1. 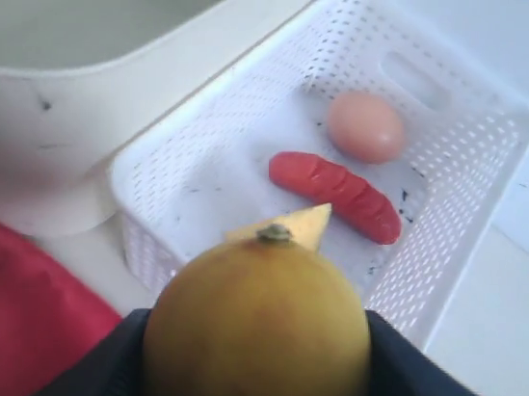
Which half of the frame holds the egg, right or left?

Right.

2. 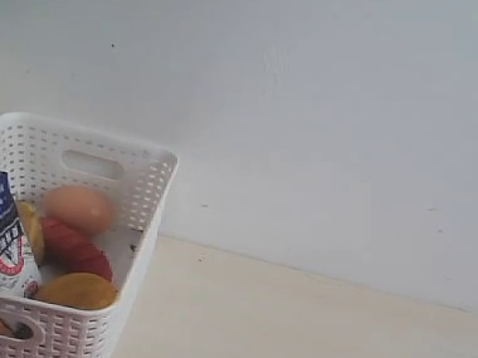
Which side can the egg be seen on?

Left.

